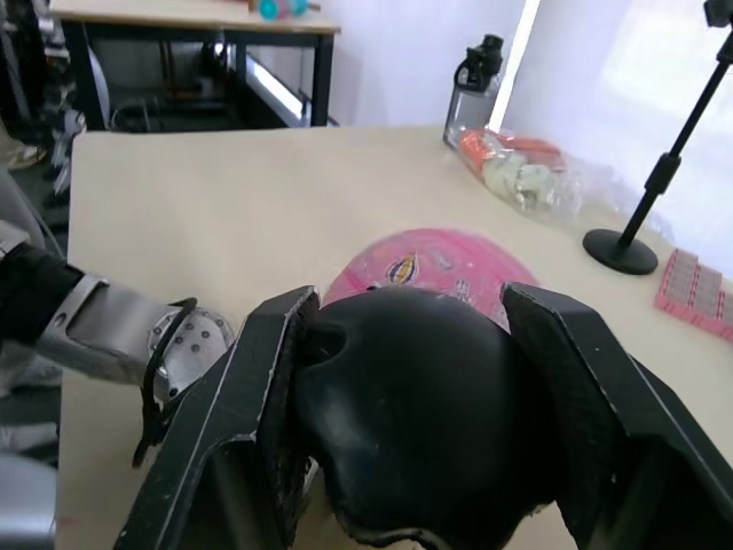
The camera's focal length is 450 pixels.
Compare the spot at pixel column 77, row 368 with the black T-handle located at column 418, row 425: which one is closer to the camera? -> the black T-handle located at column 418, row 425
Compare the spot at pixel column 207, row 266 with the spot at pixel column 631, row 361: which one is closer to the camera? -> the spot at pixel column 631, row 361
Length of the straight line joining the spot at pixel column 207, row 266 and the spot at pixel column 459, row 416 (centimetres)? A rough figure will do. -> about 47 centimetres
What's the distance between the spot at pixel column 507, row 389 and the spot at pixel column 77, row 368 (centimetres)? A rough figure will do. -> about 31 centimetres
